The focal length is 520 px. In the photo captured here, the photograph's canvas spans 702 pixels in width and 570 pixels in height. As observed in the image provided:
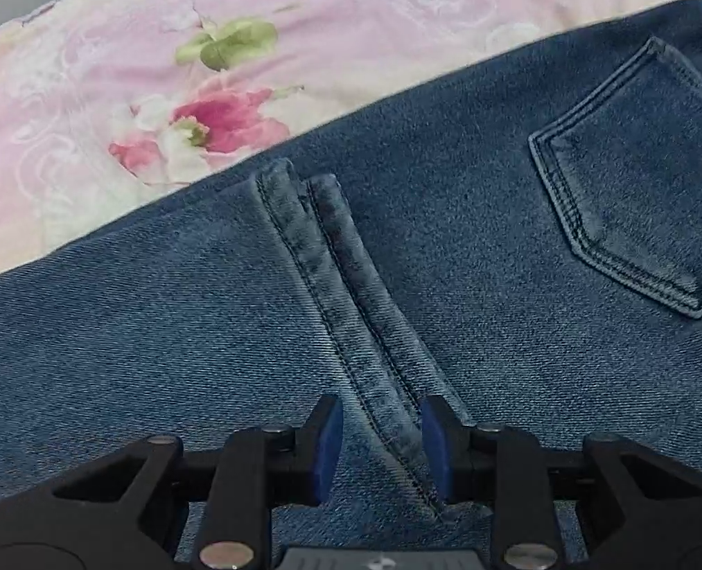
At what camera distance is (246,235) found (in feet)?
0.744

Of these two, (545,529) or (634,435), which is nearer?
(545,529)

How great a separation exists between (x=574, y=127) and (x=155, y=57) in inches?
12.04

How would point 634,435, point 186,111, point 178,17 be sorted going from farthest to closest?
point 178,17 > point 186,111 > point 634,435

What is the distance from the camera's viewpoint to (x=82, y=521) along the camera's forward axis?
6.3 cm

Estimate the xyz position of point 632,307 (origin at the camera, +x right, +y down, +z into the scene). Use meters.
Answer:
(0.121, 0.010, 0.197)

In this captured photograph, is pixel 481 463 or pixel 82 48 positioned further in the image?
pixel 82 48

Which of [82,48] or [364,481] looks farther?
[82,48]

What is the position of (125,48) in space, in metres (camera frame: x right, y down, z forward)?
(-0.190, -0.195, 0.364)

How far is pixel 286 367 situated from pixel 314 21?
0.884ft

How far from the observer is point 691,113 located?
0.736 feet

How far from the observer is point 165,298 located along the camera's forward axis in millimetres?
216

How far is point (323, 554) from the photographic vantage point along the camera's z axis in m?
0.062

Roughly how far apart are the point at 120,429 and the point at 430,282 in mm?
141

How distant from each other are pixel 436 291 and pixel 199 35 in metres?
0.290

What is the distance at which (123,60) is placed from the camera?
0.355m

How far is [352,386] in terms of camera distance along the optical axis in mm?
187

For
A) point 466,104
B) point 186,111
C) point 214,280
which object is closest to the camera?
point 214,280

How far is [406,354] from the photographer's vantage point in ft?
0.635

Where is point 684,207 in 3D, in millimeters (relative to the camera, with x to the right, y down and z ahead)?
(164, -39, 213)

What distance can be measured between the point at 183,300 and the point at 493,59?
20.1 centimetres

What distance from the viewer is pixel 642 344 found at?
18.9 centimetres

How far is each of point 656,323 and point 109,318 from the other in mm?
241
